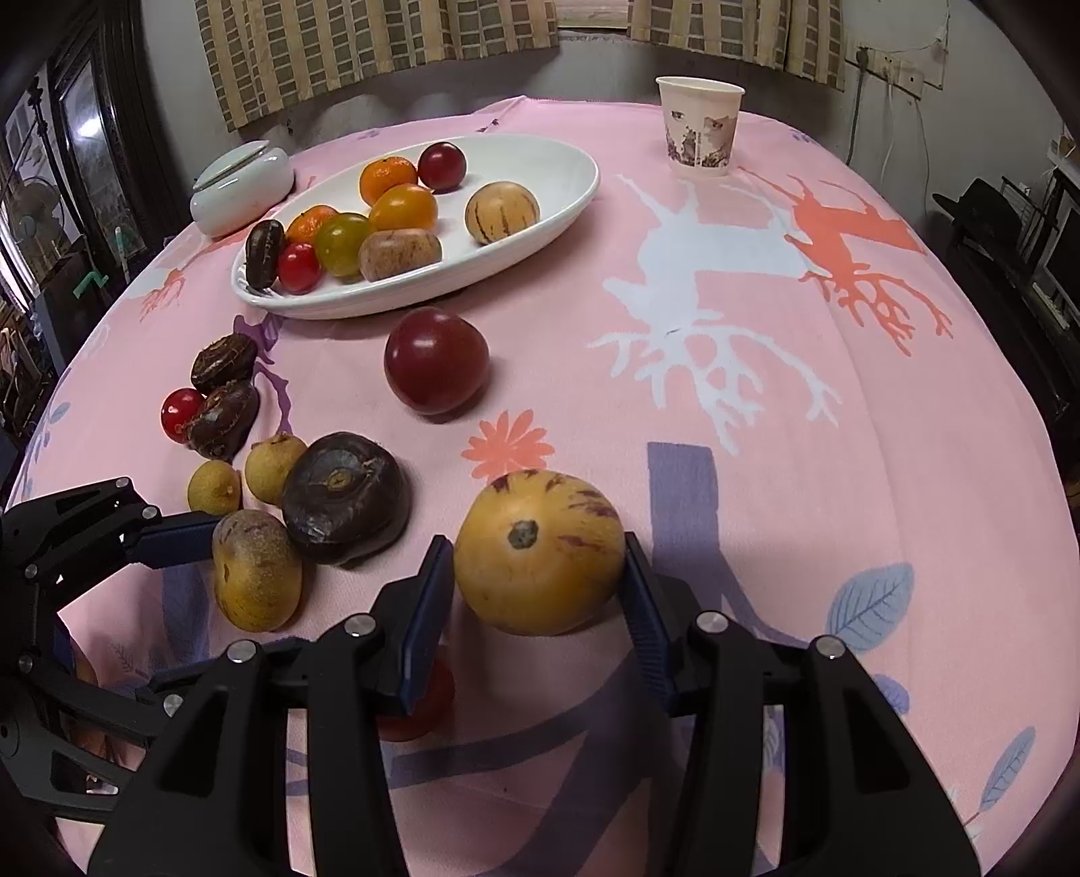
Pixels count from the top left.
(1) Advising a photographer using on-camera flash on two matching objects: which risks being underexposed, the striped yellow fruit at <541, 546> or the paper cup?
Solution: the paper cup
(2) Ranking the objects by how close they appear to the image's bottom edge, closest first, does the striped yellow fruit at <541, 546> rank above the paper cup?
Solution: yes
